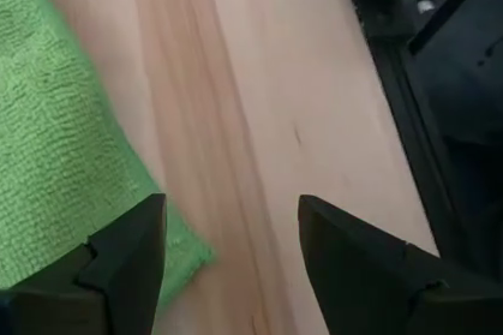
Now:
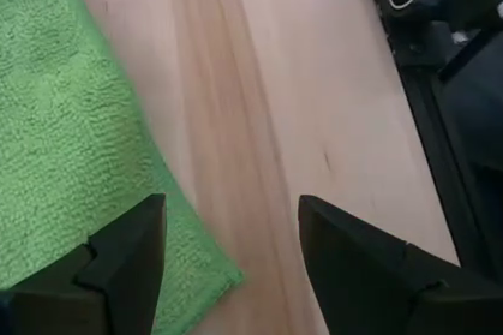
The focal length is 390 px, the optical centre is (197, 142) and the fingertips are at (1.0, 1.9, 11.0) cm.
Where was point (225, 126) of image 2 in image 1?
[190, 104]
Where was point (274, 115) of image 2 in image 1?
[242, 93]
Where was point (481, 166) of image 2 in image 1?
[454, 140]
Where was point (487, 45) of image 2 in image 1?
[454, 13]
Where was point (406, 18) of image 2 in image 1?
out of view
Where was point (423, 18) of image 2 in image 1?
out of view
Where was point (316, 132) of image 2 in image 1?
[286, 110]
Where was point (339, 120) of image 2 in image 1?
[309, 96]
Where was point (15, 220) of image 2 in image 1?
out of view
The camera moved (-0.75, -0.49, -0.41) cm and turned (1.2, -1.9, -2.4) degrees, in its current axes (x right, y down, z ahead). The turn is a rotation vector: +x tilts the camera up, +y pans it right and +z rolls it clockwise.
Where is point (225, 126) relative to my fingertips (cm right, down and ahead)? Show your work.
In image 1: (190, 104)
Lens distortion: small
Without the rotation = (190, 104) rotated by (-1.2, 1.9, 2.4) degrees = (204, 112)
Disparity in x = 204 - 225 = -21 px
Pixels from centre = 204 - 197 = 7 px
Depth = (focal length * move right - pixels from centre * move ahead) / disparity = (390 * (-0.75) - 7 * (-0.41)) / (-21) = (-292.5 - (-2.87)) / (-21) = -289.63 / (-21) = 13.8 cm
Right of the camera = (x - centre x) * depth / focal length = (225 - 197) * 13.8 / 390 = 1.0 cm
Down from the camera = (y - centre y) * depth / focal length = (126 - 142) * 13.8 / 390 = -0.6 cm
From the fingertips = (right, down, depth) - fingertips = (1.0, -0.6, 13.8) - (1.0, 1.9, 11.0) = (0.0, -2.5, 2.8) cm
Between the fingers? no
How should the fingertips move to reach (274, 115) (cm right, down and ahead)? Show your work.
In image 1: (242, 93)
Lens distortion: small
Without the rotation = (242, 93) rotated by (-1.2, 1.9, 2.4) degrees = (257, 103)
Disparity in x = 257 - 274 = -17 px
Pixels from centre = 257 - 197 = 60 px
Depth = (focal length * move right - pixels from centre * move ahead) / disparity = (390 * (-0.75) - 60 * (-0.41)) / (-17) = (-292.5 - (-24.6)) / (-17) = -267.9 / (-17) = 15.8 cm
Right of the camera = (x - centre x) * depth / focal length = (274 - 197) * 15.8 / 390 = 3.1 cm
Down from the camera = (y - centre y) * depth / focal length = (115 - 142) * 15.8 / 390 = -1.1 cm
From the fingertips = (right, down, depth) - fingertips = (3.1, -1.1, 15.8) - (1.0, 1.9, 11.0) = (2.1, -3.0, 4.8) cm
Between the fingers? no
